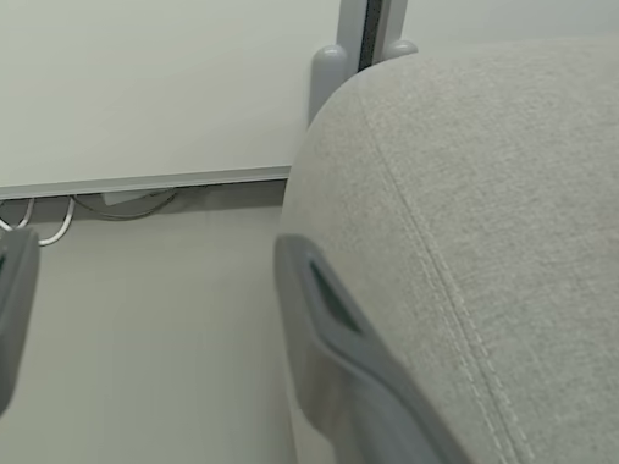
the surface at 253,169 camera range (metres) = 0.78
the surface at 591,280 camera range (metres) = 0.25
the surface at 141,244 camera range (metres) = 0.76
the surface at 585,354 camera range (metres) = 0.23
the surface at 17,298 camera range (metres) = 0.08
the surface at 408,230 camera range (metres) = 0.30
